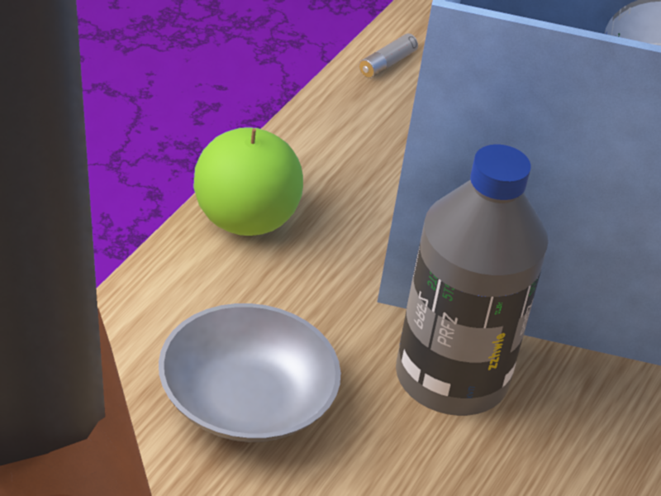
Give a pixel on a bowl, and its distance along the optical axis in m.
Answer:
[249, 372], 0.955 m

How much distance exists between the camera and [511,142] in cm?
91.5

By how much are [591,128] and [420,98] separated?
9.4 centimetres

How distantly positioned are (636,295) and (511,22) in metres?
0.198

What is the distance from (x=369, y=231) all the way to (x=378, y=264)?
0.031 m

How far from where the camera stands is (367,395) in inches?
37.70

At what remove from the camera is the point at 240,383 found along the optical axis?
94.8 cm

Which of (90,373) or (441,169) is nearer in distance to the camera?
(90,373)

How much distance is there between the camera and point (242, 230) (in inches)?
40.16

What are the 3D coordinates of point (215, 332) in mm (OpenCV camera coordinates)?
(-67, 49, 961)

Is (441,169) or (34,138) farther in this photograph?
(441,169)

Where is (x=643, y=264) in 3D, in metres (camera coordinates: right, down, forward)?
(0.180, 0.009, 0.953)

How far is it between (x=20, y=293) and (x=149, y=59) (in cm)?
208.3

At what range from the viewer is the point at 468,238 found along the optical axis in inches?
34.52

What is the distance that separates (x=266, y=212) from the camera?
1.010m

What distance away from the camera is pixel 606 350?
100.3cm

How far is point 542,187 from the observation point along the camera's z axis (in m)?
0.931

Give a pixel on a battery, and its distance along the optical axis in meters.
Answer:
(388,55), 1.182 meters
